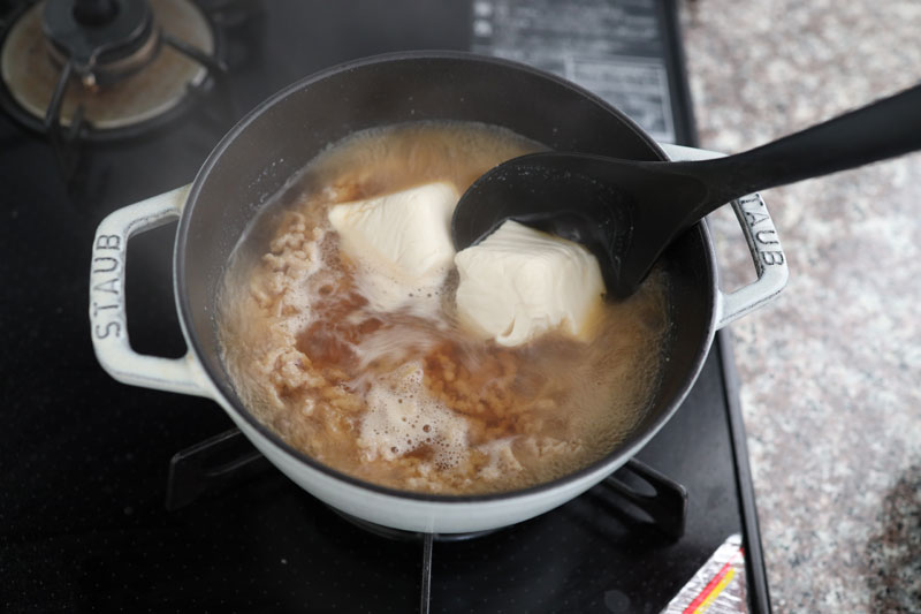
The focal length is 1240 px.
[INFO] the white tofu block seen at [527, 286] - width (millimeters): 54
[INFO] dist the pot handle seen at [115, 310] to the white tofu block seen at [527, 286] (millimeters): 146
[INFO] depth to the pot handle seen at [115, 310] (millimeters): 403
